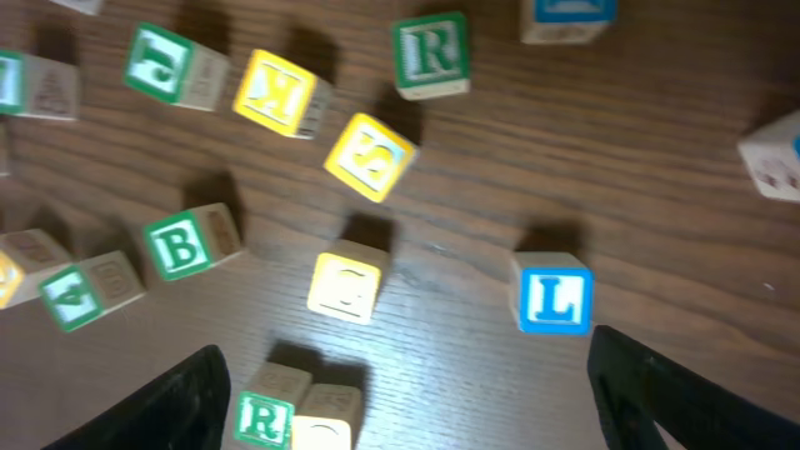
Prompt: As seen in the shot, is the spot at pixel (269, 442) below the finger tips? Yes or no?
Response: yes

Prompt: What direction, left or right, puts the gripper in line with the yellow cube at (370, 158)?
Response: left

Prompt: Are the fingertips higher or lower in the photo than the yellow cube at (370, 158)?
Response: lower

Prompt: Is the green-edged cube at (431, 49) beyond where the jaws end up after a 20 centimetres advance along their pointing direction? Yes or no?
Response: no

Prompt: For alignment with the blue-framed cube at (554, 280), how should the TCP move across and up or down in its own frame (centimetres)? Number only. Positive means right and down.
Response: [6.9, 2.5]

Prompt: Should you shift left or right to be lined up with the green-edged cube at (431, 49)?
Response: right

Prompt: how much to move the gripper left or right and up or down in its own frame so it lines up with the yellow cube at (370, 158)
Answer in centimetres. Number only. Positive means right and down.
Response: [-1.2, -2.3]

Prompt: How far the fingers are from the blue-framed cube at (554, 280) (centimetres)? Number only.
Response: 10.8

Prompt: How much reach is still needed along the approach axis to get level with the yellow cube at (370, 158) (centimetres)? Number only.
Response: 10.3

